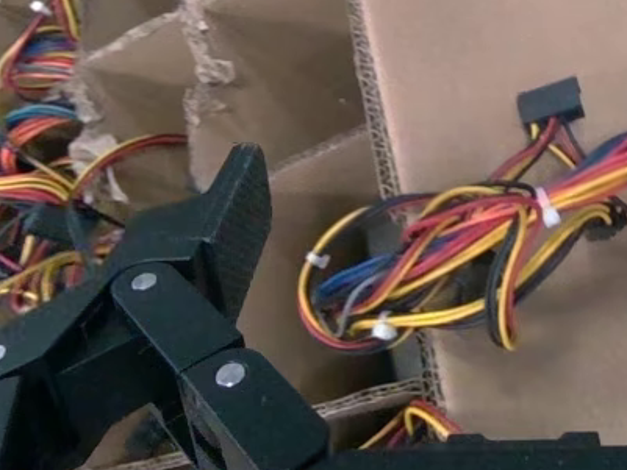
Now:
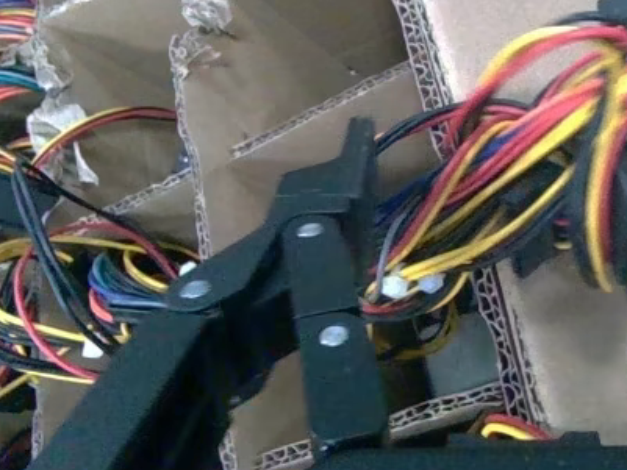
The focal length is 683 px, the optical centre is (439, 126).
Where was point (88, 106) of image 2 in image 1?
[119, 135]
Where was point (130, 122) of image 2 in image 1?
[155, 147]
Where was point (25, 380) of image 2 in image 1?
hidden
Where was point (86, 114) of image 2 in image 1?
[118, 142]
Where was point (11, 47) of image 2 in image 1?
[56, 85]
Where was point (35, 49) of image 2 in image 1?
[75, 88]
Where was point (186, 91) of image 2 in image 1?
[198, 136]
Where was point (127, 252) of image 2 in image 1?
hidden
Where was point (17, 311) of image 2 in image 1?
hidden
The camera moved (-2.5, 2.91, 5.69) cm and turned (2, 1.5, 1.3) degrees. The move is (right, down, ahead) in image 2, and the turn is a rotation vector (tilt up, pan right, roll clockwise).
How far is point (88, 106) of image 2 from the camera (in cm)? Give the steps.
Match in image 1: (119, 135)
Lens distortion: small
Without the rotation = (119, 135) rotated by (-2, -1.5, -1.3) degrees = (97, 167)
Parallax in y = 167 − 106 = 61 px
Pixels from centre = 167 − 126 = 41 px
Depth = (focal length × move down − pixels from centre × move ahead) / parallax = (683 × 2.91 − 41 × 5.69) / 61 = (1987.53 − 233.29) / 61 = 1754.24 / 61 = 28.8 cm
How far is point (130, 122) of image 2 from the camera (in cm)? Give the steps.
Match in image 1: (155, 147)
Lens distortion: small
Without the rotation = (155, 147) rotated by (-2, -1.5, -1.3) degrees = (134, 178)
Parallax in y = 178 − 122 = 56 px
Pixels from centre = 178 − 126 = 52 px
Depth = (focal length × move down − pixels from centre × move ahead) / parallax = (683 × 2.91 − 52 × 5.69) / 56 = (1987.53 − 295.88) / 56 = 1691.65 / 56 = 30.2 cm
